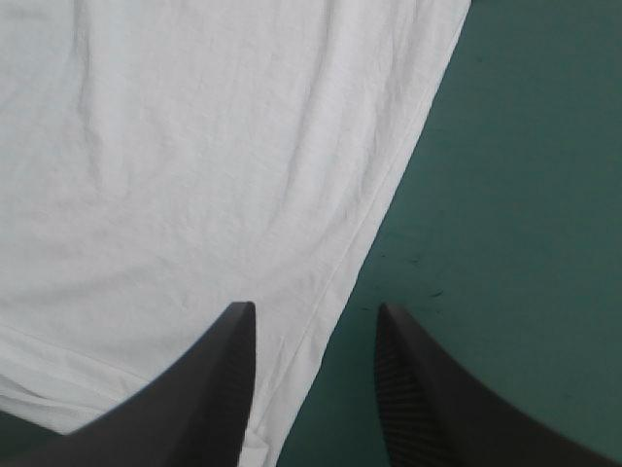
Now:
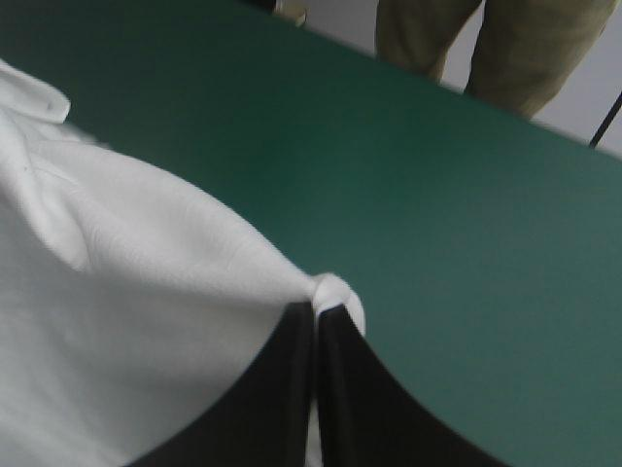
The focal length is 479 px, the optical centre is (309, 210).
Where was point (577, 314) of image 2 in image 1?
out of view
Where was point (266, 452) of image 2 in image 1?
on the gripper
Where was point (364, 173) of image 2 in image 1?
out of view
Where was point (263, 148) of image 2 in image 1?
out of view
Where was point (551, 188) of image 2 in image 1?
out of view
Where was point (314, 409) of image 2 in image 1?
on the gripper
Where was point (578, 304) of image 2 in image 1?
out of view
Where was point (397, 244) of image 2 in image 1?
out of view
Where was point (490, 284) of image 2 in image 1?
out of view
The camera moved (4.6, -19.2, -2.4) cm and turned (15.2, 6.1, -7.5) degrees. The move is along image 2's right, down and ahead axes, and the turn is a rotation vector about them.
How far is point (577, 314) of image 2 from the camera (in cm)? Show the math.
In image 1: out of view, so can't triangulate
Depth by eye ≈ 42.4 cm
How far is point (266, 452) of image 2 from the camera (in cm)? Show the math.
In image 1: it moves with the camera, so can't triangulate
Depth by eye ≈ 6.1 cm
